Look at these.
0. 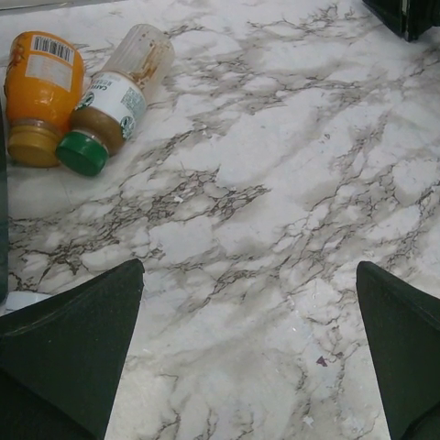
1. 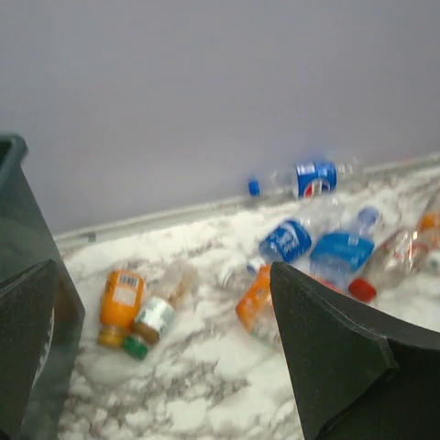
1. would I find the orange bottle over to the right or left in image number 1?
left
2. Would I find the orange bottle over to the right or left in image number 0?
left
